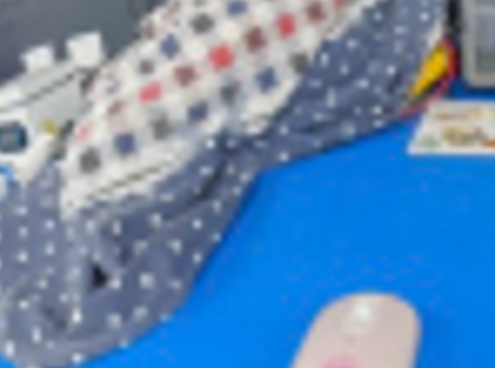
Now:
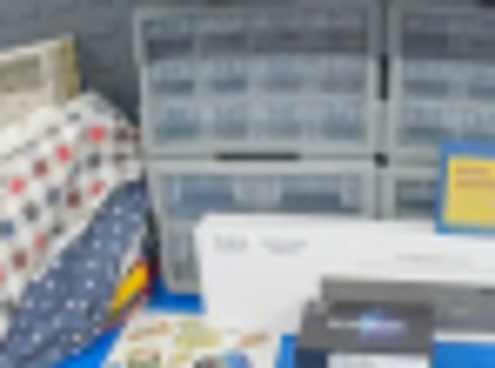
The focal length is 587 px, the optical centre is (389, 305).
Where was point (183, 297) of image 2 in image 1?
[490, 90]
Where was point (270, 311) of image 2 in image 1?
out of view
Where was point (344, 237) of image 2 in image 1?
out of view
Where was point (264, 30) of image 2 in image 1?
out of view
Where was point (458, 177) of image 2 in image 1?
out of view
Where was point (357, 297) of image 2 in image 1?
out of view
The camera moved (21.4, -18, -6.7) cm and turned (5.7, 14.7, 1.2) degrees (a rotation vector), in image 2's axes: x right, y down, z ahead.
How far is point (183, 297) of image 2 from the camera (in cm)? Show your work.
Match in image 1: (490, 90)
Lens distortion: too large to triangulate
Depth ≈ 77.7 cm
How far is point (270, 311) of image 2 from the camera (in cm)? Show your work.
Match in image 1: out of view, so can't triangulate
Depth ≈ 69.3 cm
